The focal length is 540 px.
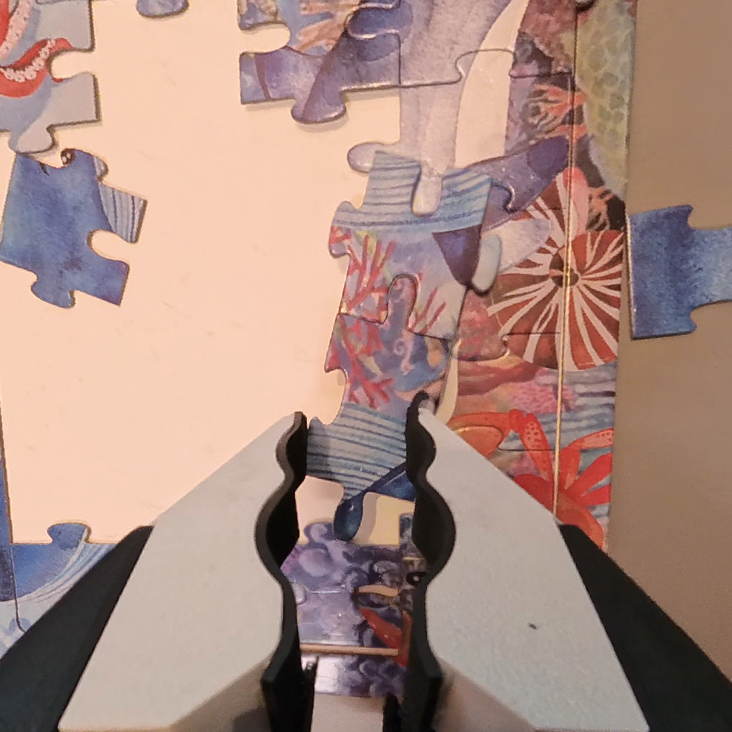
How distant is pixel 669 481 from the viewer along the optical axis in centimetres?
15.5

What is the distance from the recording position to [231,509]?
9.4 cm

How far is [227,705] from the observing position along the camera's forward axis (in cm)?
5.8

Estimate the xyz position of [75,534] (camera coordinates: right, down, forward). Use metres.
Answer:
(-0.103, 0.061, 0.178)

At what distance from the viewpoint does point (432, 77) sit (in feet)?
0.57

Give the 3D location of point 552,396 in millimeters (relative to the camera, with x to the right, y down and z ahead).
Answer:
(55, 12, 161)

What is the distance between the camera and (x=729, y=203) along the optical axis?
0.16 meters

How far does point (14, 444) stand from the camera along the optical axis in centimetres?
18.4

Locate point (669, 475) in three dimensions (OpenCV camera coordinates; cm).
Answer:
(8.8, 3.4, 15.5)

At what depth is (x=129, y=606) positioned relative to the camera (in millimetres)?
72

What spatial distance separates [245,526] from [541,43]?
0.506 ft

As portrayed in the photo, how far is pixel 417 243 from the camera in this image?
0.576ft

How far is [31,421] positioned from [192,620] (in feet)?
0.48

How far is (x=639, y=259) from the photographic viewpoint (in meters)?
0.16
